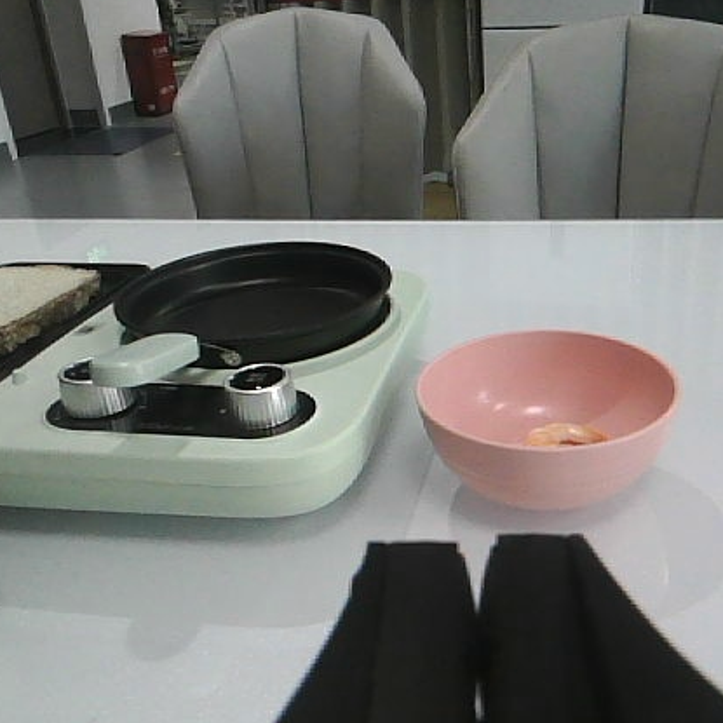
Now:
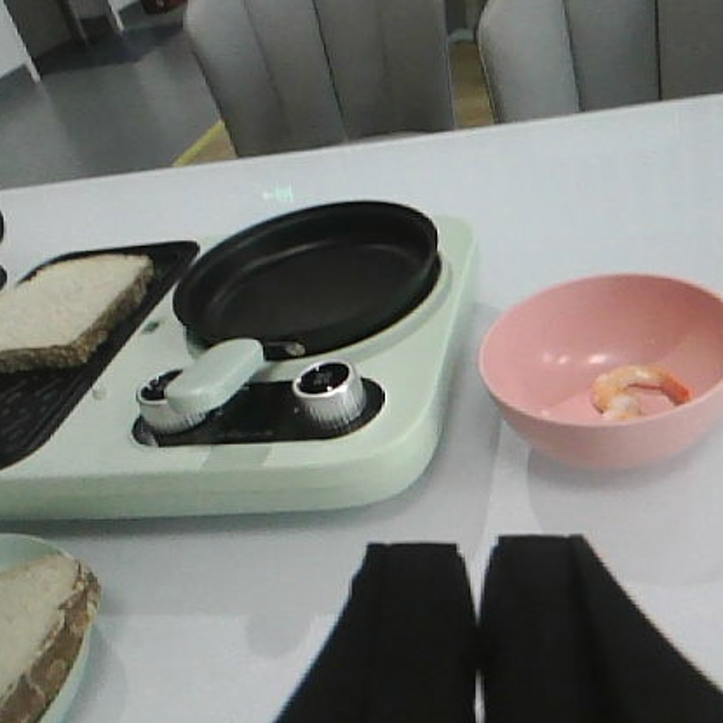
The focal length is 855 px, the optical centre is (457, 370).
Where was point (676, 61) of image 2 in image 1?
[634, 203]
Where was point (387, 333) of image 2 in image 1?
[327, 357]
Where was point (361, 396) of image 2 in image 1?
[293, 402]
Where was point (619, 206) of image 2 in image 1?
[569, 295]
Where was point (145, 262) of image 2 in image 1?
[92, 275]
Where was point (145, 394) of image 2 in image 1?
[68, 373]
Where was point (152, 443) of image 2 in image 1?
[65, 426]
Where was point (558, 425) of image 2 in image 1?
[488, 448]
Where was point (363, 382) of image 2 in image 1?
[297, 392]
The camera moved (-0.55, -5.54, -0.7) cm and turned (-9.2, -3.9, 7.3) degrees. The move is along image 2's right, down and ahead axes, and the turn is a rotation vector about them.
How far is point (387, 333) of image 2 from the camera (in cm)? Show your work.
Same point in image 1: (327, 357)
Lens distortion: small
With the camera's turn undone = (327, 357) rotated by (9.2, 3.9, -7.3) degrees = (375, 232)
Disparity in y = 232 - 333 = -101 px
Pixels from centre = 232 - 370 = -138 px
Depth = (focal length * move down - pixels from centre * move ahead) / disparity = (855 * (-5.54) - (-138) * (-0.7)) / (-101) = (-4736.7 - 96.6) / (-101) = -4833.3 / (-101) = 47.9 cm
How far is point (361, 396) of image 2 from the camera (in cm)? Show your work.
Same point in image 1: (293, 402)
Lens distortion: small
With the camera's turn undone = (293, 402) rotated by (9.2, 3.9, -7.3) degrees = (349, 282)
Disparity in y = 282 - 396 = -114 px
Pixels from centre = 282 - 370 = -88 px
Depth = (focal length * move down - pixels from centre * move ahead) / disparity = (855 * (-5.54) - (-88) * (-0.7)) / (-114) = (-4736.7 - 61.6) / (-114) = -4798.3 / (-114) = 42.1 cm
